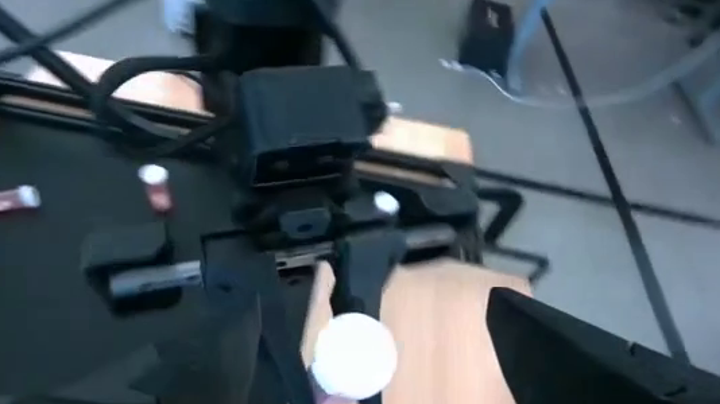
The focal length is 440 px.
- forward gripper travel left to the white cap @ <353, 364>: 2 cm
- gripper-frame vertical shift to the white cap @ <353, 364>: 3 cm down
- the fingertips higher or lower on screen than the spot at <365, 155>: lower
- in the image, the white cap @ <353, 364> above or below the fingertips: below
